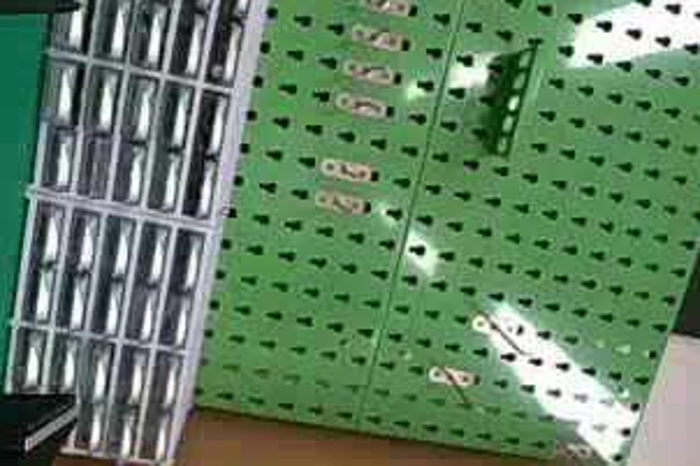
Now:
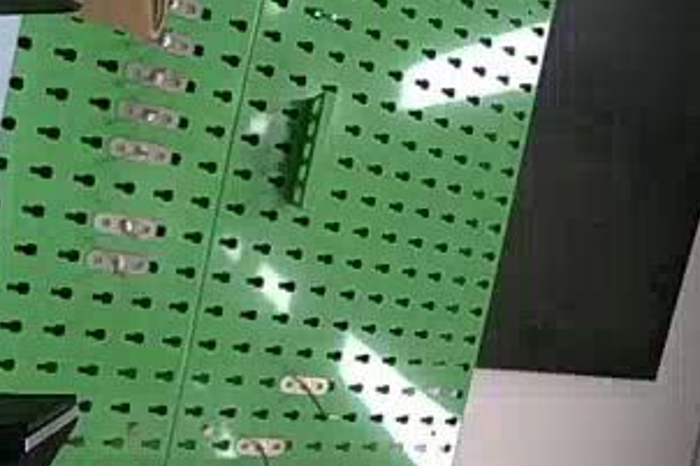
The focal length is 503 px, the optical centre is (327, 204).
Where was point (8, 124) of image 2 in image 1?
[257, 82]
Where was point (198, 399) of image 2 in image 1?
[399, 327]
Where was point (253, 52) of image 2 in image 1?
[463, 10]
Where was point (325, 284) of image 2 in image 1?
[520, 232]
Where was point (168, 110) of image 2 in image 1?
[385, 67]
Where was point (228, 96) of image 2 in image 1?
[438, 53]
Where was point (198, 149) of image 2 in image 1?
[409, 103]
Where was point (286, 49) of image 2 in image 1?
[494, 5]
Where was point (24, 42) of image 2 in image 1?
[270, 12]
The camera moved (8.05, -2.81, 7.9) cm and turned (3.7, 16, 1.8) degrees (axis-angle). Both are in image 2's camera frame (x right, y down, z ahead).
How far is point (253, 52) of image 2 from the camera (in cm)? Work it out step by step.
Same point in image 1: (463, 10)
Lens distortion: small
With the camera's turn undone = (463, 10) rotated by (-3.7, -16, -1.8) degrees = (313, 50)
Shift in x = 313 - 253 = 60 px
Pixels from centre = 313 - 327 = -14 px
Depth = (focal length * move right - pixels from centre * move ahead) / shift = (503 * 8.05 - (-14) * 7.9) / 60 = (4049.15 - (-110.6)) / 60 = 4159.75 / 60 = 69.3 cm
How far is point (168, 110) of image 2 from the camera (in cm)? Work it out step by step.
Same point in image 1: (385, 67)
Lens distortion: small
With the camera's turn undone = (385, 67) rotated by (-3.7, -16, -1.8) degrees = (240, 101)
Shift in x = 240 - 168 = 72 px
Pixels from centre = 240 - 327 = -87 px
Depth = (focal length * move right - pixels from centre * move ahead) / shift = (503 * 8.05 - (-87) * 7.9) / 72 = (4049.15 - (-687.3)) / 72 = 4736.45 / 72 = 65.8 cm
